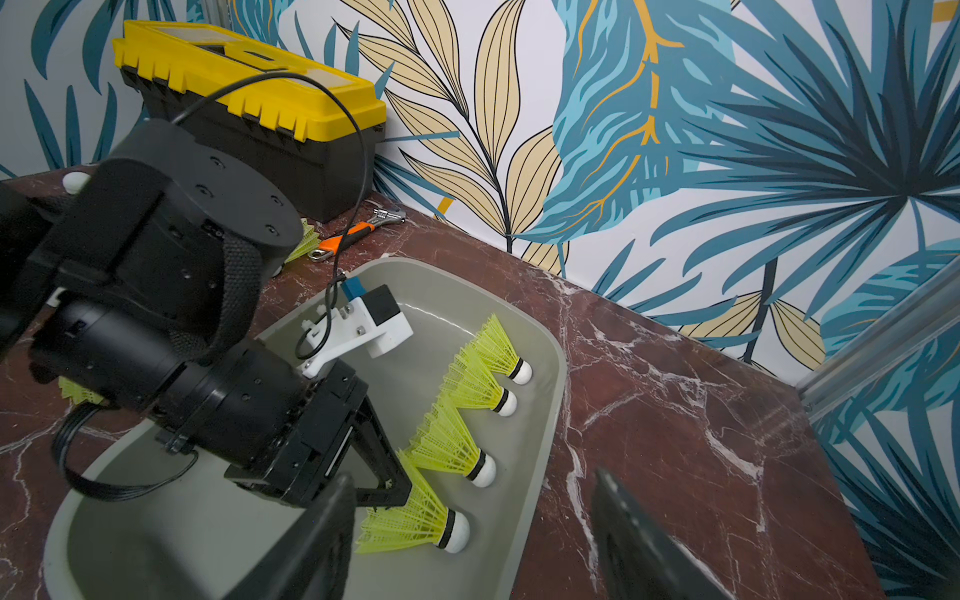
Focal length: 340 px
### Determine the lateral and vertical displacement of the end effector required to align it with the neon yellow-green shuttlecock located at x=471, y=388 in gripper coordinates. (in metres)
left 0.002 metres / down 0.135 metres

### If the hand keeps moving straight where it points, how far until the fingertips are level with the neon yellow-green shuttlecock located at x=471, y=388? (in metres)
0.195 metres

